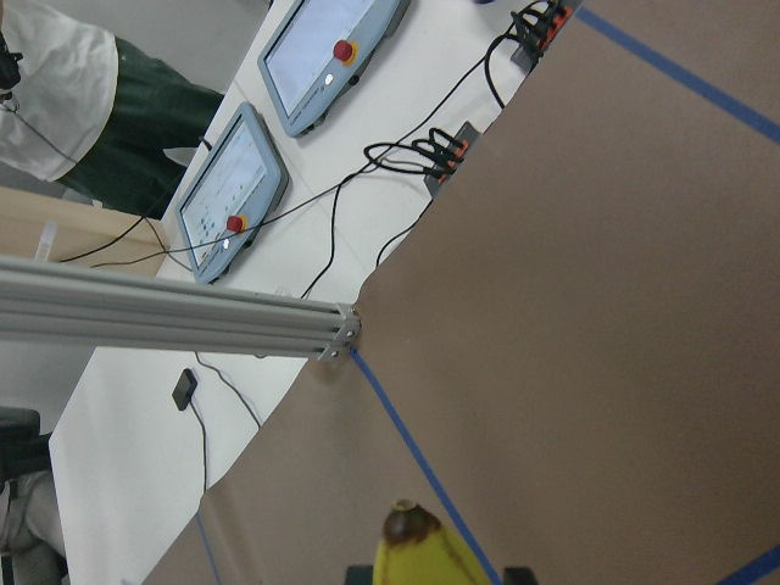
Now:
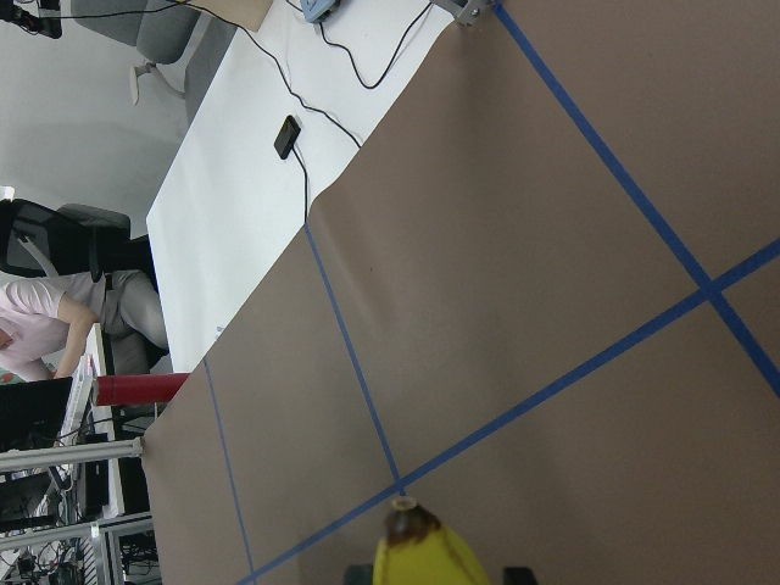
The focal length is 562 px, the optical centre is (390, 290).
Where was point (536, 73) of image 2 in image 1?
[391, 425]
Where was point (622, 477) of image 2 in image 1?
out of view
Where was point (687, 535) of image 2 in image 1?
out of view
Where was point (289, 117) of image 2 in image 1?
[186, 370]
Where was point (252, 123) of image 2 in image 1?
[152, 366]
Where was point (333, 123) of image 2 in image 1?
[228, 386]
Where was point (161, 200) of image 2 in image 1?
[64, 426]
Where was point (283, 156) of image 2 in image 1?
[181, 408]
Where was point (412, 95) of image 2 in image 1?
[287, 412]
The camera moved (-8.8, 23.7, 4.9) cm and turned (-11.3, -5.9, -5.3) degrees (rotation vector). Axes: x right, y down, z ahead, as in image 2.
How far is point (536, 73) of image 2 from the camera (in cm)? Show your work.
Match in image 1: (391, 425)
Lens distortion: small
Corrected for the turn = (391, 425) rotated by (11.3, 5.9, 5.3) degrees = (441, 314)
Shift in y = 314 − 73 = 241 px
Pixels from centre = 314 − 290 = 24 px
Depth = (focal length × move down − pixels from centre × move ahead) / shift = (562 × 23.7 − 24 × 4.9) / 241 = (13319.4 − 117.6) / 241 = 13201.8 / 241 = 54.8 cm
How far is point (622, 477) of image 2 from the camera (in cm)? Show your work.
Match in image 1: out of view, so can't triangulate
Estimated depth ≈ 46.1 cm
